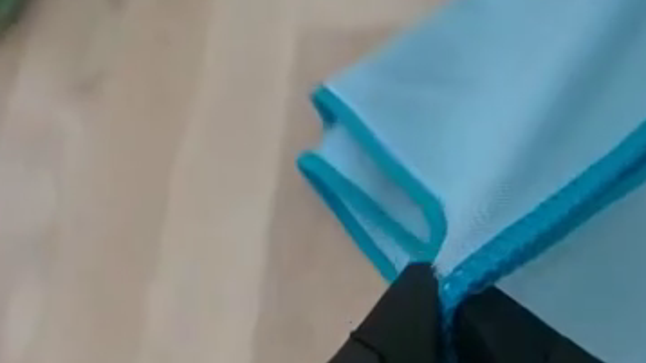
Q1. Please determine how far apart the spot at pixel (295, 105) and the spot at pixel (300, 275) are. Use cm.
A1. 7.8 cm

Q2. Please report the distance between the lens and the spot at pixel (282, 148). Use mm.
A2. 261 mm

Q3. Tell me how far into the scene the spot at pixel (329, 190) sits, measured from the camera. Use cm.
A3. 24.5 cm

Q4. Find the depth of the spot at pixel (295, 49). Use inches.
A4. 11.0 in

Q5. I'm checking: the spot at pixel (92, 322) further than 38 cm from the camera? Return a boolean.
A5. False

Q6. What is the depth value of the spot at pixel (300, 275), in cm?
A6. 23.8 cm

